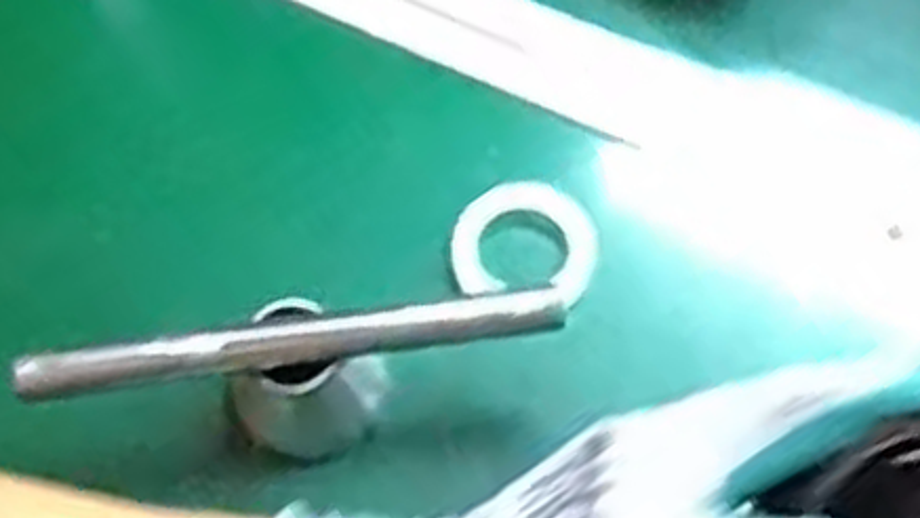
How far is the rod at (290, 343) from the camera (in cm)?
53.8
